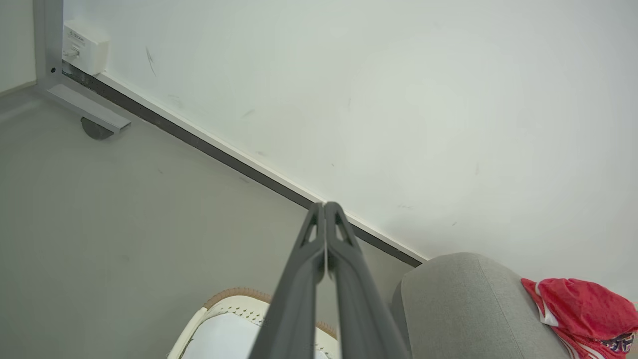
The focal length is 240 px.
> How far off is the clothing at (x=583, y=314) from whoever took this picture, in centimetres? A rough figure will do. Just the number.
43
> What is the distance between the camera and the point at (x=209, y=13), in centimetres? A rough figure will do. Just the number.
52
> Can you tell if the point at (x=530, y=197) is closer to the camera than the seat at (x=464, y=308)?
Nope
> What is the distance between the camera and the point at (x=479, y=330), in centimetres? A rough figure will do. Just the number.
47
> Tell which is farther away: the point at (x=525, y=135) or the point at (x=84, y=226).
point at (x=525, y=135)
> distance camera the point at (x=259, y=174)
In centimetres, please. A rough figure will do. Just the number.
77
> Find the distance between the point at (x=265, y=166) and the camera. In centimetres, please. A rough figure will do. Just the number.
76
